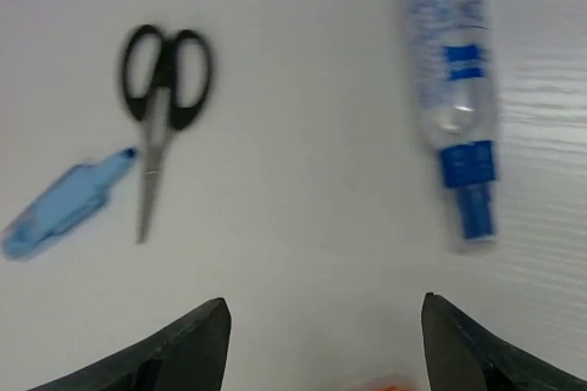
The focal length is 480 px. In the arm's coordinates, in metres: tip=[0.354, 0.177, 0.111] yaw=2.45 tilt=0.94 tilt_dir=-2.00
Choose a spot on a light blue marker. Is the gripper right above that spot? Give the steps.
Light blue marker: at (77, 194)
Where the gripper would land: (390, 291)
Offset right in the image ≈ -0.175 m
Offset up in the image ≈ 0.053 m
Image right, in the arm's axes = (cos(yaw), sin(yaw)) = (cos(2.45), sin(2.45)) = (-0.770, 0.638)
Image up, in the arm's axes = (-sin(yaw), cos(yaw)) = (-0.638, -0.770)
Move = offset right * image right + offset up * image up = -0.175 * (-0.770, 0.638) + 0.053 * (-0.638, -0.770) = (0.101, -0.152) m
New position = tip + move = (0.354, 0.177) + (0.101, -0.152) = (0.455, 0.025) m
Length of the move = sqrt(0.101^2 + (-0.152)^2) = 0.182 m
Lined up (within 0.02 m)? 0.182 >= 0.02, so no
